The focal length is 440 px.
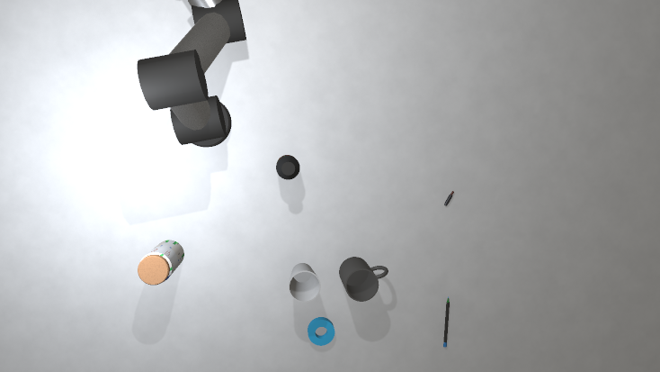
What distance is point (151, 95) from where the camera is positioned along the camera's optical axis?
749mm

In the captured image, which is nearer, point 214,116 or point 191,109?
point 191,109

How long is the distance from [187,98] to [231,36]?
247mm

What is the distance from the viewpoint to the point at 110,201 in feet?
3.455

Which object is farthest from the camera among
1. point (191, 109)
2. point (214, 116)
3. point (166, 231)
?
point (166, 231)

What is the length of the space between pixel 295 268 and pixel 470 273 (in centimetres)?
47.3

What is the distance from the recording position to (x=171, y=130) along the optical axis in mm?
1054

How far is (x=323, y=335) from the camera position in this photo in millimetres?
1143

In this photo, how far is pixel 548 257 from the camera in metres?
1.197

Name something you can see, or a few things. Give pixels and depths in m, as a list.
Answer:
- jar (160, 262): 0.932 m
- mug (361, 279): 1.139 m
- bottle (288, 167): 0.971 m

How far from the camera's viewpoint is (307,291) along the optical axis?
42.08 inches

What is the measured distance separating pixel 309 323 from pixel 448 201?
0.479m

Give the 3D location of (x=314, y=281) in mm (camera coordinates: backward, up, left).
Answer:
(-1081, -237, 40)

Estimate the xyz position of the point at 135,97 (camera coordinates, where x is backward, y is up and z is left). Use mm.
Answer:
(-1038, 209, 465)

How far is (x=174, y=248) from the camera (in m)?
1.030

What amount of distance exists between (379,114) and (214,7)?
0.454 metres

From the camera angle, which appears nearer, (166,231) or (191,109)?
(191,109)

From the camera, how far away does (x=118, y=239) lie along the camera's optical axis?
3.489ft
